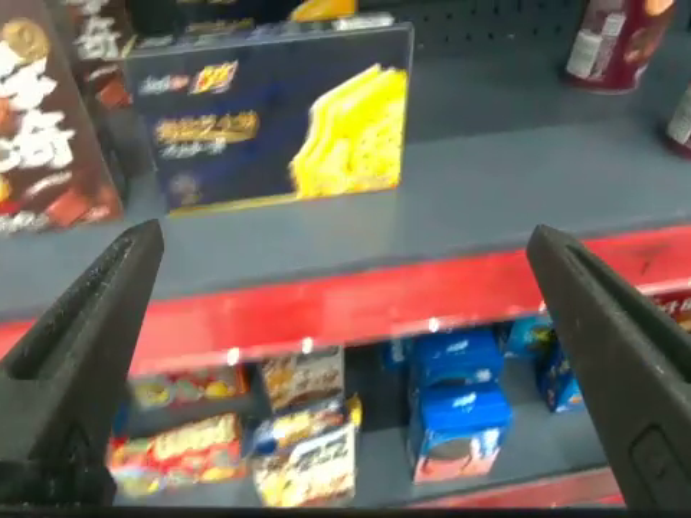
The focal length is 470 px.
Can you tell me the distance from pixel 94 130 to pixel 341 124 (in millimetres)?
144

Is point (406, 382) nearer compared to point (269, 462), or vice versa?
point (269, 462)

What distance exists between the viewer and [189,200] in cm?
29.8

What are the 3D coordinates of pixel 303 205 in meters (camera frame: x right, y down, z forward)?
(-0.029, -0.036, 0.316)

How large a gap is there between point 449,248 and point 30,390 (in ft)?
0.823

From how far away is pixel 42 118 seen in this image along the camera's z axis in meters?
0.243

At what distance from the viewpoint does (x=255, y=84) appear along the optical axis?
0.852 feet

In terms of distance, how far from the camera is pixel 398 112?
29.5 cm

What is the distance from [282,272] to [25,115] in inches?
6.41

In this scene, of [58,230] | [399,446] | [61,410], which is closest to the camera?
[61,410]

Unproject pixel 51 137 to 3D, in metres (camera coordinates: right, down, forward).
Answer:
(-0.164, -0.068, 0.250)

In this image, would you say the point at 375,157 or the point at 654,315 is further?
the point at 375,157

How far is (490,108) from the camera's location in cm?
42.6

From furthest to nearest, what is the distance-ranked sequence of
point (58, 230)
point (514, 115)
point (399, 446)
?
point (399, 446), point (514, 115), point (58, 230)

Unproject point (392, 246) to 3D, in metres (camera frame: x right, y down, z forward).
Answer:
(0.027, -0.007, 0.290)

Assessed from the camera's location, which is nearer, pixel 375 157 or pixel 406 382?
pixel 375 157

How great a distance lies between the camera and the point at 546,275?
0.117 meters

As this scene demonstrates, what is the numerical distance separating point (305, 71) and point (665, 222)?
24.7 centimetres

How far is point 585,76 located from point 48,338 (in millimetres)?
477

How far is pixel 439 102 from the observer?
0.431m

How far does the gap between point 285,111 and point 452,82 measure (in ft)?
0.816

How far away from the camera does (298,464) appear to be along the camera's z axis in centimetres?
46.7

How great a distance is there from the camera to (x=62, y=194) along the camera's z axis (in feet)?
0.902
